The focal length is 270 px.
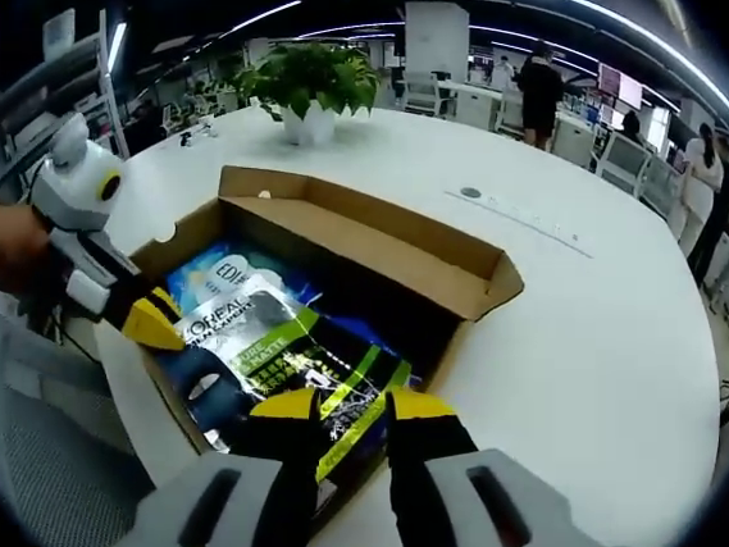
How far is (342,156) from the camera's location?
0.58 m

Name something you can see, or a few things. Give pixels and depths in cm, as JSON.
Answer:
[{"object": "potted plant", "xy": [313, 83], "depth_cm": 50.7}]

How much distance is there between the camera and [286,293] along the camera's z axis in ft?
0.73

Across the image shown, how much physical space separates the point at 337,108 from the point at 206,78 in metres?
6.64

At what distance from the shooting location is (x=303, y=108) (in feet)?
1.64

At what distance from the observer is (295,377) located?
0.505 feet

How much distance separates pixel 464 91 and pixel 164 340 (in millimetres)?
3273

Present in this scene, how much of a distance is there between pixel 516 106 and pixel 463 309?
3177mm

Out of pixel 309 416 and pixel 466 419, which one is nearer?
pixel 309 416

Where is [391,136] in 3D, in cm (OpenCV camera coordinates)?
(8.1, -39.3, 70.3)

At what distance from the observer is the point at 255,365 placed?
0.511 feet

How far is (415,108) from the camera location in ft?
9.43

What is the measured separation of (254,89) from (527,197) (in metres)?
0.68

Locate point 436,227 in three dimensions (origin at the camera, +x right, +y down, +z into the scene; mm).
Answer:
(84, -54, 306)

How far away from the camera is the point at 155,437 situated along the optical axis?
15.8 cm

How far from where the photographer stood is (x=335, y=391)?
14.8cm

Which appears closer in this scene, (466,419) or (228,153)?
(466,419)

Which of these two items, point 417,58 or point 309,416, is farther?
point 417,58
